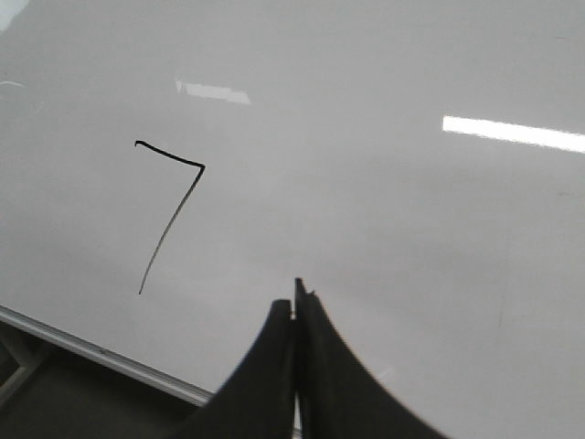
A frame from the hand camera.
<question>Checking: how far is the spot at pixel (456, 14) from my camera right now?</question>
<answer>approximately 32.2 cm</answer>
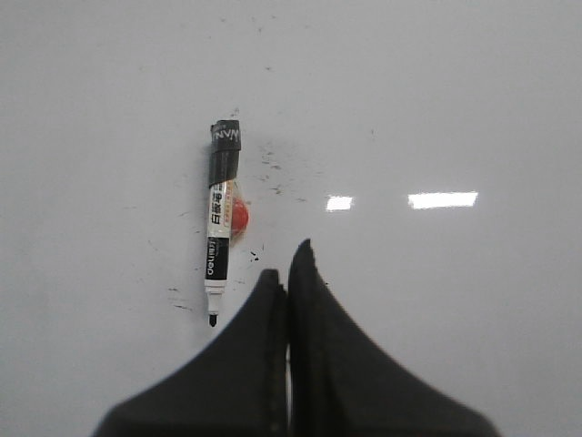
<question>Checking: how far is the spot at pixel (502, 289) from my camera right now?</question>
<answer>approximately 30.8 cm</answer>
